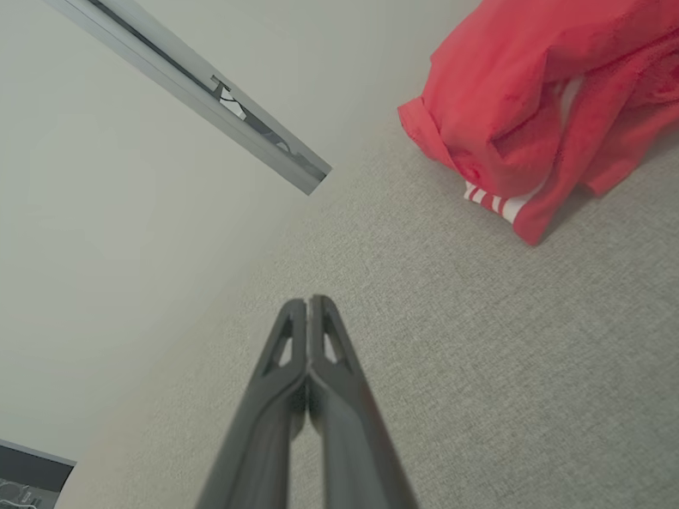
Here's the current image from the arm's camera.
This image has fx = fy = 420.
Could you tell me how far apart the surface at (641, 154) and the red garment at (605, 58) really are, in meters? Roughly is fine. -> 0.05
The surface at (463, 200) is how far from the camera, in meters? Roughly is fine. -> 0.28
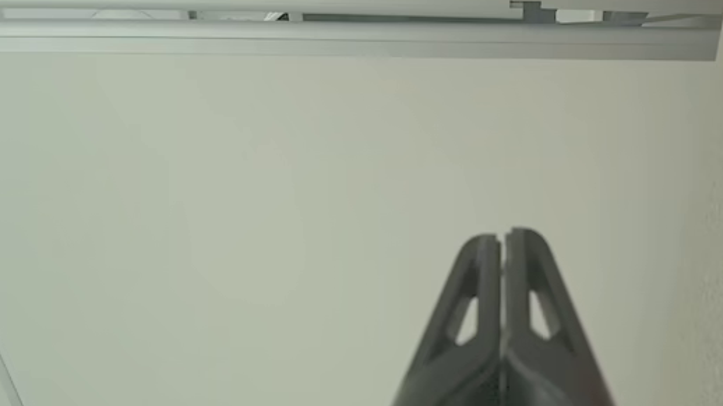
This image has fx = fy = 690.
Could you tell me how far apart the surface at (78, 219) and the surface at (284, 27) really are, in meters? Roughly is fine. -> 0.40
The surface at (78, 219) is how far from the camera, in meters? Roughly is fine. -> 1.00
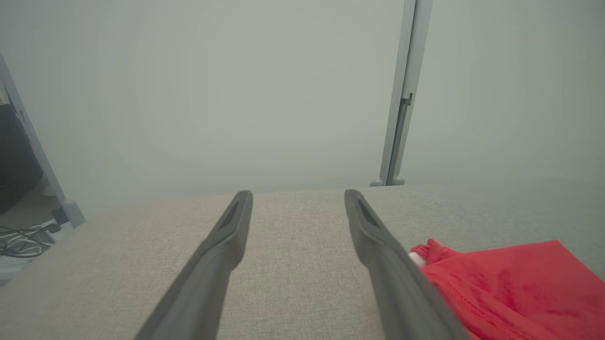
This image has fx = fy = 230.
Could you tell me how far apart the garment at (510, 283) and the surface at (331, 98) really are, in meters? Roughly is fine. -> 0.56
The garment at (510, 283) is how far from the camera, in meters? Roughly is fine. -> 0.18
